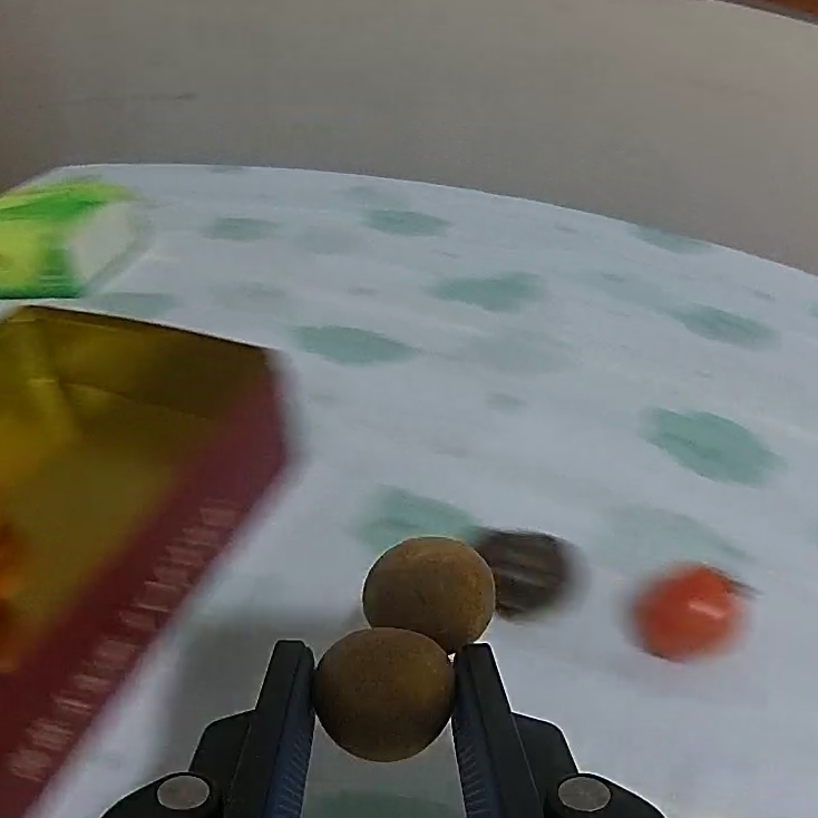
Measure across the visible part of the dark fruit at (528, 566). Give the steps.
Real span ≈ 2.9 cm
Edge pixels: (514, 529), (546, 611)
Apparent span = sqrt((546 - 514)^2 + (611 - 529)^2) = 88 px
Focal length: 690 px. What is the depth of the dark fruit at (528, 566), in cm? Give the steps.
Distance = focal length * real span / apparent span = 690 * 2.9 / 88 = 22.7 cm
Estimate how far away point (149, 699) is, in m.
0.211
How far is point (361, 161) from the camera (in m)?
1.073
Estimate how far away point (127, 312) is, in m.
0.407
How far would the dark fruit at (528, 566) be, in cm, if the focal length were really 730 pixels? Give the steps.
Distance = focal length * real span / apparent span = 730 * 2.9 / 88 = 24.1 cm
